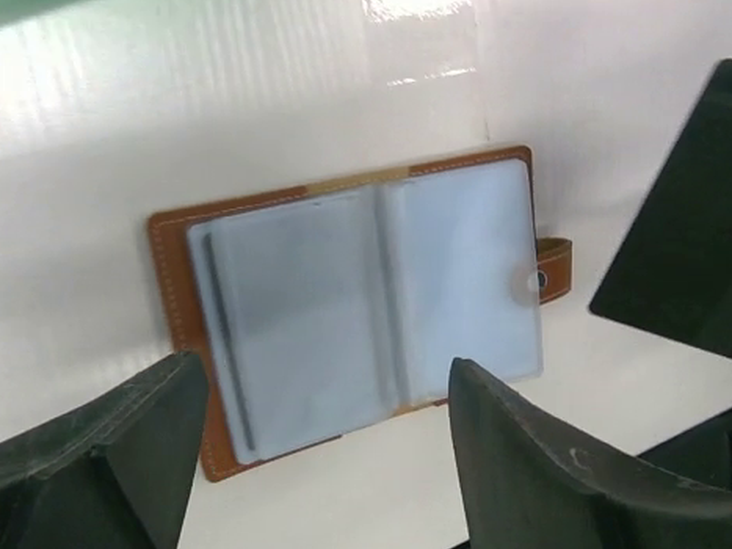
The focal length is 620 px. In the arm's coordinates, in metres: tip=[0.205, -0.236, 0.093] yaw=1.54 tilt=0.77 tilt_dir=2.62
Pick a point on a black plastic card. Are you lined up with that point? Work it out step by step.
Black plastic card: at (690, 279)
Spot straight below the gripper: (243, 297)
Gap right in the picture ~ 0.117 m
Gap up in the picture ~ 0.013 m
Picture right, in the arm's axes = (cos(yaw), sin(yaw)) = (cos(1.54), sin(1.54)) = (0.031, 1.000)
Picture up, in the arm's axes = (-sin(yaw), cos(yaw)) = (-1.000, 0.031)
Move = gap right * picture right + gap up * picture up = 0.117 * (0.031, 1.000) + 0.013 * (-1.000, 0.031) = (-0.009, 0.117) m
New position = tip + move = (0.205, -0.236) + (-0.009, 0.117) = (0.196, -0.119) m
Length of the move = sqrt((-0.009)**2 + 0.117**2) = 0.117 m
Lined up (within 0.02 m)? 0.117 >= 0.02, so no
